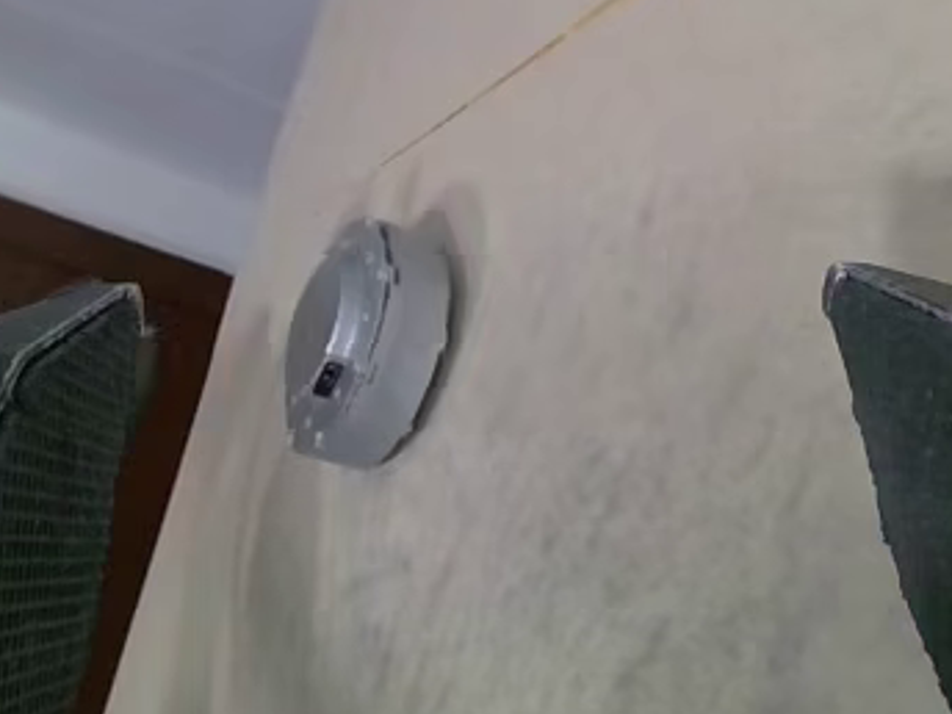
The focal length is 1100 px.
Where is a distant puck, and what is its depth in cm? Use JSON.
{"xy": [369, 344], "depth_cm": 37.9}
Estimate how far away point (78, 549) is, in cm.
8.5
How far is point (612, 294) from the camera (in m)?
0.29
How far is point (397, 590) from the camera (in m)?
0.36
